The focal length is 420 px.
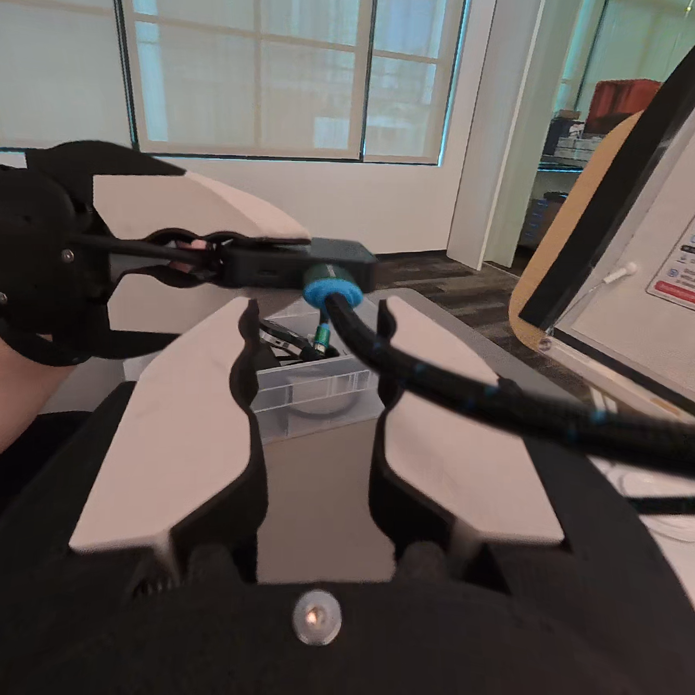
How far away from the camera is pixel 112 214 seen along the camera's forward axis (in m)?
0.167

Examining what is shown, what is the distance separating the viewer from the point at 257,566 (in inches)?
13.00

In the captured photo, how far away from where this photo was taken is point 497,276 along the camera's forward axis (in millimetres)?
3415

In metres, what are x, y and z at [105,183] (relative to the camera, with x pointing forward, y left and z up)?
(0.164, 0.100, 0.068)

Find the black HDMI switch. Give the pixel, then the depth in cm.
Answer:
(348, 257), 15.8 cm

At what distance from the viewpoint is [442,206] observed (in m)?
3.511

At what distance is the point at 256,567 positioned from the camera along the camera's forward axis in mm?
328

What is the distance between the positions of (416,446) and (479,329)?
251.3cm

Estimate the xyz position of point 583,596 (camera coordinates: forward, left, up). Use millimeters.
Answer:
(59, -31, -32)

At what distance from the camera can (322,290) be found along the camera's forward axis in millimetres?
133

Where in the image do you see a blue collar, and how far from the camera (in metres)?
(329, 285), 0.133 metres

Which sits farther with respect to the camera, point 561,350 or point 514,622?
point 561,350

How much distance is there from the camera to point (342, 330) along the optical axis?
10.6 cm

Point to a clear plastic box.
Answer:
(315,388)

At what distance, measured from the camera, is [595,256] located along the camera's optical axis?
1.270 feet

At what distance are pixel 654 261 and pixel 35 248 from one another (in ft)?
1.379

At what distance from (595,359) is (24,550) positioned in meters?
0.402

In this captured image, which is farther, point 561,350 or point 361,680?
point 561,350

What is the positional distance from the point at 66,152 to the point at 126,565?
0.575ft
